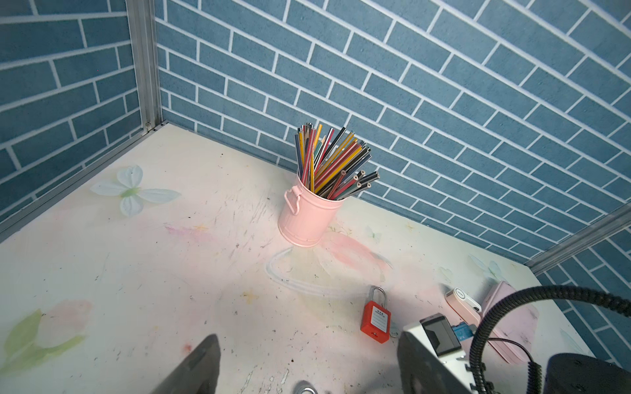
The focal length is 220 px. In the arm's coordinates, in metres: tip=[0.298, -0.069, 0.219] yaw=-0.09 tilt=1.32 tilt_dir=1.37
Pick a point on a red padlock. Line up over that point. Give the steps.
Red padlock: pixel (375, 318)
Spot straight below the gripper: below the image
Gap right in the image: about 0.197 m
Gap up in the image: about 0.119 m
Image right, in the arm's axes = (cos(yaw), sin(yaw)) = (cos(-0.09), sin(-0.09)) = (0.996, -0.090)
Image up, in the arm's axes = (-sin(yaw), cos(yaw)) = (0.090, 0.996)
Move = gap right * image right + gap up * image up = 0.197 * (0.996, -0.090) + 0.119 * (0.090, 0.996) = (0.207, 0.101) m
Goal = tip + move = (0.298, -0.069) + (0.207, 0.101) = (0.505, 0.032) m
Distance to move = sqrt(0.207^2 + 0.101^2) = 0.230 m
Lined up before moving (within 0.02 m)? 0.230 >= 0.02, so no
